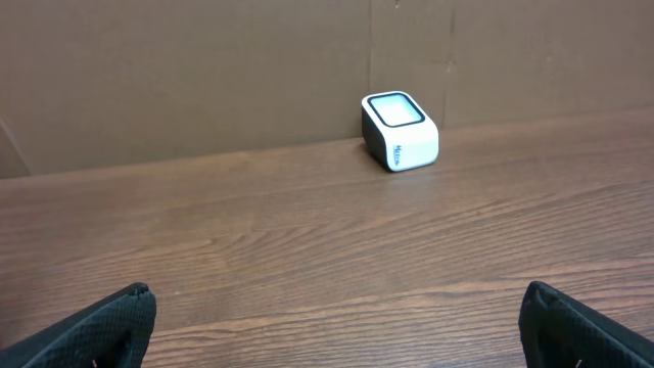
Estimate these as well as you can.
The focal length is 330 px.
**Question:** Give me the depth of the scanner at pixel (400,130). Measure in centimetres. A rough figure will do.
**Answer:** 49

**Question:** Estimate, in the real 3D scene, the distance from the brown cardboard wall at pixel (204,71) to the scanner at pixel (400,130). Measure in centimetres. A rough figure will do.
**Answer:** 34

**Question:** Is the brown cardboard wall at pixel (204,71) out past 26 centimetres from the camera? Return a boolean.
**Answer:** true

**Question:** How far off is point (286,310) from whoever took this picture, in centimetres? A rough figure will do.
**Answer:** 30

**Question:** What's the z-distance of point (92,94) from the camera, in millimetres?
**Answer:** 560

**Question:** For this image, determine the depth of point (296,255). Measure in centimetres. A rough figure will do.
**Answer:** 36

